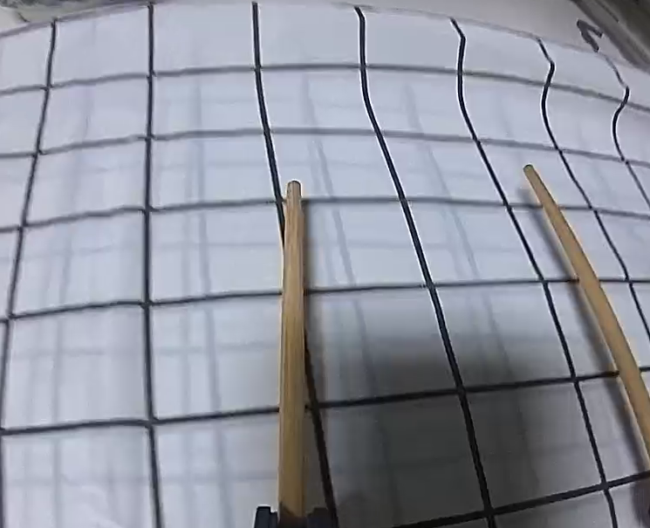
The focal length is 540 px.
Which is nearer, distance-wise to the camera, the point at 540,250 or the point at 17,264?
the point at 17,264

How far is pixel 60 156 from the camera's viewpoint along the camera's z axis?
19.4 centimetres

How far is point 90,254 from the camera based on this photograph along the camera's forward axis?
6.67 inches

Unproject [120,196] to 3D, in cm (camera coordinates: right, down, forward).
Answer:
(-7.3, -2.7, 18.6)

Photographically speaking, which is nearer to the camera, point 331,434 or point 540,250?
point 331,434

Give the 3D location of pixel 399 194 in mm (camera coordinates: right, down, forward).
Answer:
(29, -28, 207)

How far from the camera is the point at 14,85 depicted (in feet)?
0.681

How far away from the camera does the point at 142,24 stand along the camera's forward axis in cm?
22.2

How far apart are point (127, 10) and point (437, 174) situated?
160 mm

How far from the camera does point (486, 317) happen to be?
180 millimetres

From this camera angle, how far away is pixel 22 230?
0.171 m

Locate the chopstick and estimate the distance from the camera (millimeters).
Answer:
[292, 364], 152 millimeters

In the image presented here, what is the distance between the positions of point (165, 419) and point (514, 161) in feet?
0.611

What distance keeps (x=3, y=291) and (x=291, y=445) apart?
0.357ft

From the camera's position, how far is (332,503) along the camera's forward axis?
0.135 metres

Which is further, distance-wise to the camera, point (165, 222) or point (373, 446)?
point (165, 222)

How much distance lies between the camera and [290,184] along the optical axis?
0.196 m

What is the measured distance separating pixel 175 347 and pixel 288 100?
12.5cm
